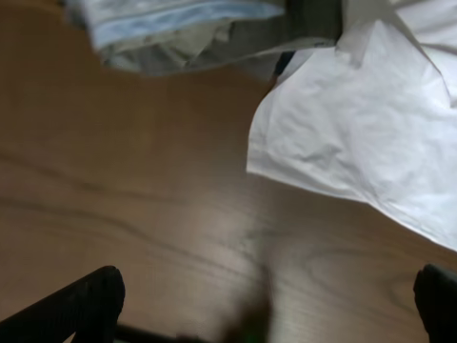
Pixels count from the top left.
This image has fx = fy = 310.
How far would my fingertips travel in a straight line to get to the white cloth at <414, 124>, in centimetres? No need to be exact. Say it as you would aloud.
thirty-three centimetres
